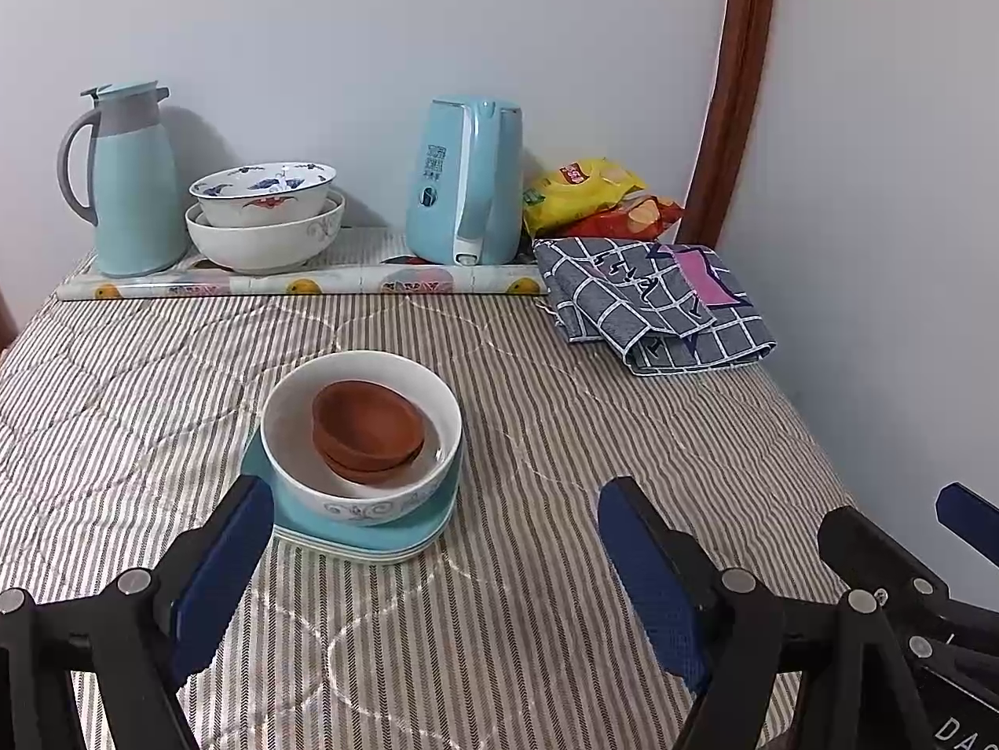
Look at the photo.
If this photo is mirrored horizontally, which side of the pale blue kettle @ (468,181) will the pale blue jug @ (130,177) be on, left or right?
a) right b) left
a
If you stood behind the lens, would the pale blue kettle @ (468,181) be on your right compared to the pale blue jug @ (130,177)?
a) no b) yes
b
